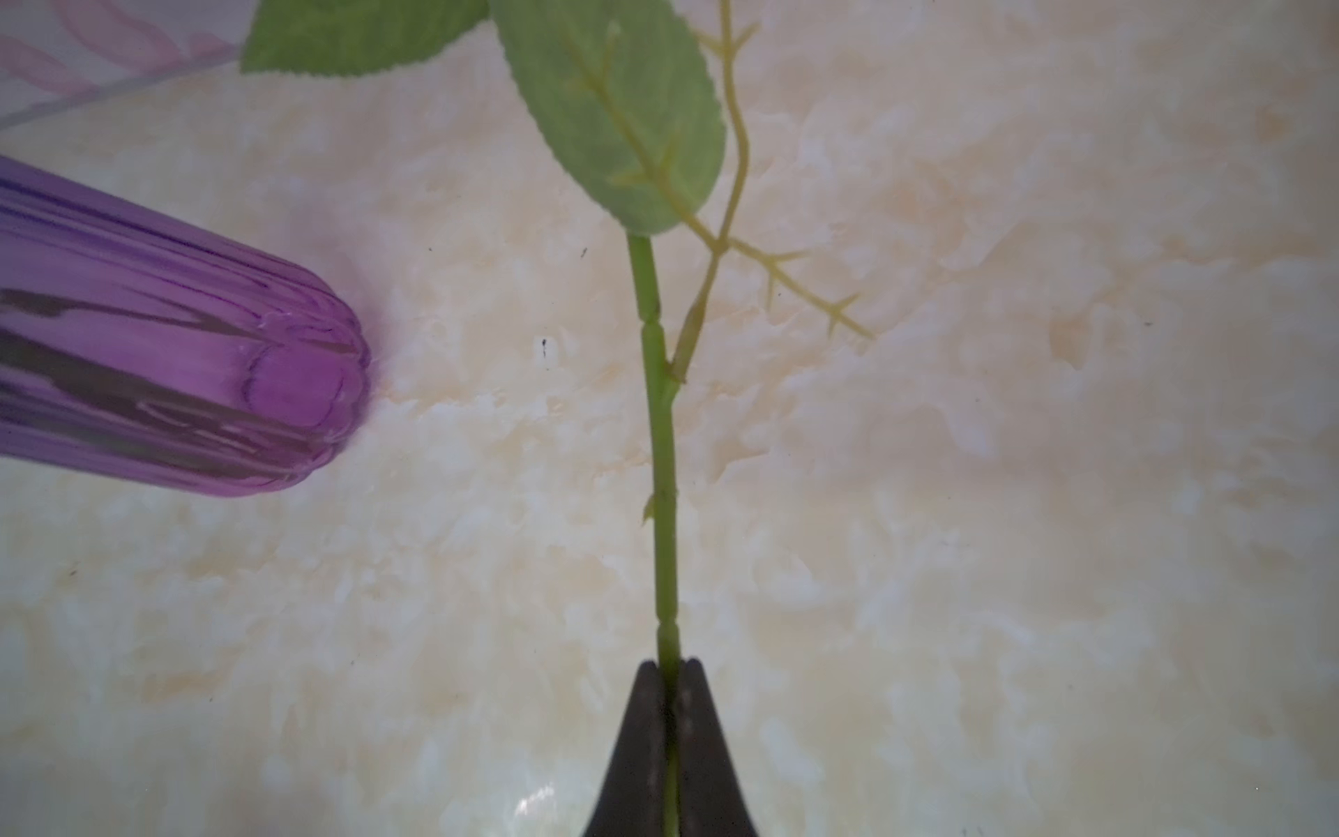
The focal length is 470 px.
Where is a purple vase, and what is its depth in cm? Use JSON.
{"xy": [183, 356], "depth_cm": 16.6}
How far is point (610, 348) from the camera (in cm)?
22.0
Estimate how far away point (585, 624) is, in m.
0.20
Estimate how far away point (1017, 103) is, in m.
0.21
